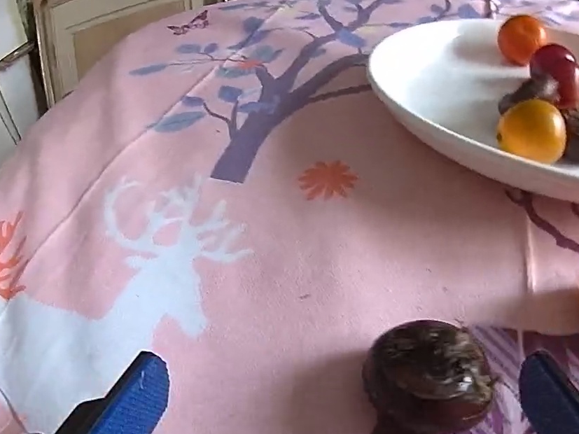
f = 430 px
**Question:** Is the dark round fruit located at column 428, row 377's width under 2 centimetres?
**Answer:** No.

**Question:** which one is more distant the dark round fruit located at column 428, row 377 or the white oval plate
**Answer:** The white oval plate.

